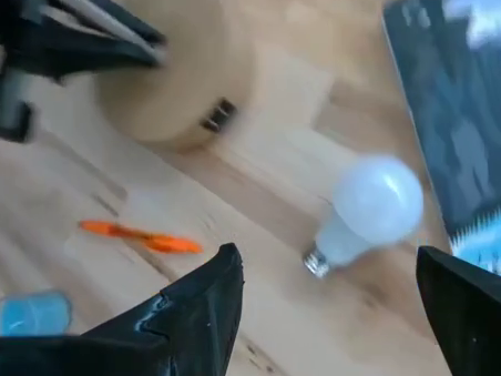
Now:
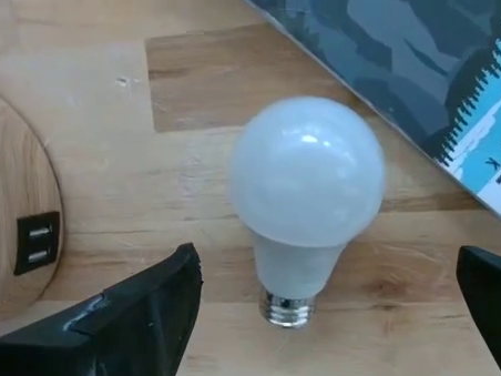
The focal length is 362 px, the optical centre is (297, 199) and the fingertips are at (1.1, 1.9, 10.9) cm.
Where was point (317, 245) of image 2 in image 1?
[359, 233]
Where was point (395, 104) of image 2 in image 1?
[445, 193]
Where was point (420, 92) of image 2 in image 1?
[463, 196]
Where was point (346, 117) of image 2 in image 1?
[413, 182]
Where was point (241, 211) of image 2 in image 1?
[334, 198]
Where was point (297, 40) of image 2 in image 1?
[415, 129]
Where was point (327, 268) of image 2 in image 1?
[356, 253]
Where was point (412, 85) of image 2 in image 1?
[460, 190]
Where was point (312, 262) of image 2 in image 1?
[350, 244]
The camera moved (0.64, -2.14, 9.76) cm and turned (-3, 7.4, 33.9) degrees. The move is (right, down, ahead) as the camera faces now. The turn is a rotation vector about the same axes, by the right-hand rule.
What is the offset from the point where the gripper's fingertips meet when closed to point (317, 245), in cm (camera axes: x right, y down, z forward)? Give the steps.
Match in image 1: (359, 233)
Lens distortion: small
Corrected for the turn = (359, 233) rotated by (3, -7.4, -33.9) degrees = (317, 188)
Disparity in y = 188 - 245 = -57 px
Pixels from centre = 188 - 199 = -11 px
Depth = (focal length * move down - pixels from centre * move ahead) / disparity = (362 * (-2.14) - (-11) * 9.76) / (-57) = (-774.68 - (-107.36)) / (-57) = -667.32 / (-57) = 11.7 cm
Right of the camera = (x - centre x) * depth / focal length = (317 - 297) * 11.7 / 362 = 0.6 cm
Down from the camera = (y - centre y) * depth / focal length = (245 - 199) * 11.7 / 362 = 1.5 cm
Offset = (right, down, depth) - fingertips = (0.6, 1.5, 11.7) - (1.1, 1.9, 10.9) = (-0.5, -0.4, 0.8) cm
Would closing now pinch that exact spot? maybe
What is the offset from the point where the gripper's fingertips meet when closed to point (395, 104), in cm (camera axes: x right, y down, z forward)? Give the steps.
Match in image 1: (445, 193)
Lens distortion: small
Corrected for the turn = (445, 193) rotated by (3, -7.4, -33.9) degrees = (364, 110)
Disparity in x = 364 - 395 = -31 px
Pixels from centre = 364 - 297 = 67 px
Depth = (focal length * move right - pixels from centre * move ahead) / disparity = (362 * 0.64 - 67 * 9.76) / (-31) = (231.68 - 653.92) / (-31) = -422.24 / (-31) = 13.6 cm
Right of the camera = (x - centre x) * depth / focal length = (395 - 297) * 13.6 / 362 = 3.7 cm
Down from the camera = (y - centre y) * depth / focal length = (104 - 199) * 13.6 / 362 = -3.6 cm
Offset = (right, down, depth) - fingertips = (3.7, -3.6, 13.6) - (1.1, 1.9, 10.9) = (2.6, -5.5, 2.7) cm
Would closing now pinch that exact spot? no
